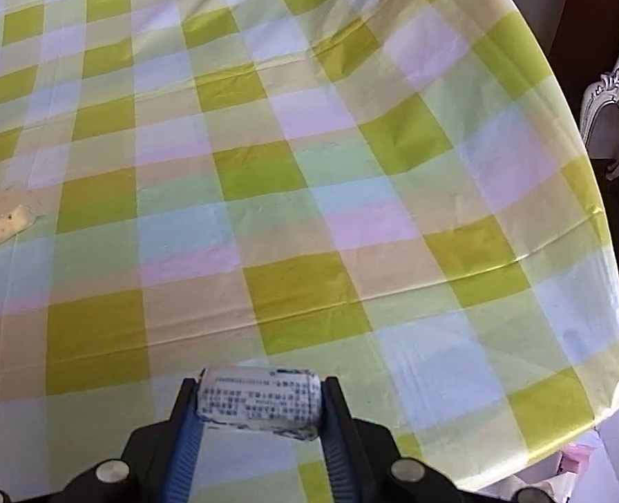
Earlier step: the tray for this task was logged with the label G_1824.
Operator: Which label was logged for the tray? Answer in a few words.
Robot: G_1824
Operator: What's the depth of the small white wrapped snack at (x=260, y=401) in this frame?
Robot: 10.2 cm
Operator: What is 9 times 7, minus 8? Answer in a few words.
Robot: 55
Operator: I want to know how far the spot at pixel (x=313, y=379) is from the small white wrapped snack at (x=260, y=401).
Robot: 1.5 cm
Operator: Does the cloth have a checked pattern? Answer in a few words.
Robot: Yes, it does
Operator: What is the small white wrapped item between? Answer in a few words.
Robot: The two gripper fingers
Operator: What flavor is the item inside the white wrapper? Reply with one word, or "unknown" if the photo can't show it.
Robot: Unknown
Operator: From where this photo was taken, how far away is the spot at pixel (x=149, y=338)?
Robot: 19.8 cm
